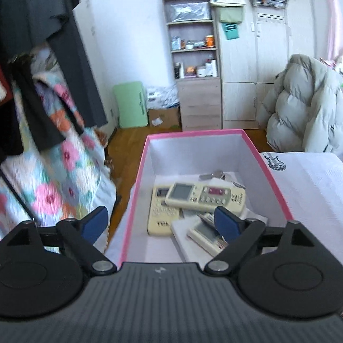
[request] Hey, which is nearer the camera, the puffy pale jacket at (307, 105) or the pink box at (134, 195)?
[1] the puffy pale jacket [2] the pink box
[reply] 2
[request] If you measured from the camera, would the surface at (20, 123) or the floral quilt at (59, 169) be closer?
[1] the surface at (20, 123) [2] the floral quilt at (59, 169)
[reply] 1
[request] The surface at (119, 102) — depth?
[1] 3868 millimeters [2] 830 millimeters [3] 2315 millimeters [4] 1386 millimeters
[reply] 3
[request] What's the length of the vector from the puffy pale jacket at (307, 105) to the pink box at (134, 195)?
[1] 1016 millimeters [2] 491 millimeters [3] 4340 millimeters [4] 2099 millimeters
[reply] 1
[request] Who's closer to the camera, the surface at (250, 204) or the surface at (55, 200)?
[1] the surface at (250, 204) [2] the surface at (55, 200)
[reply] 1
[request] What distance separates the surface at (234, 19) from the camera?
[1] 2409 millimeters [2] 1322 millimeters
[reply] 2
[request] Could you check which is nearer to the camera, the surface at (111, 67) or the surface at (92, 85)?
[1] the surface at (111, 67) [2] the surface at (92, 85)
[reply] 2
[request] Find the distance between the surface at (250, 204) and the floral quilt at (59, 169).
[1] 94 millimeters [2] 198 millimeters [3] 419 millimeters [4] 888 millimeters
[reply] 4
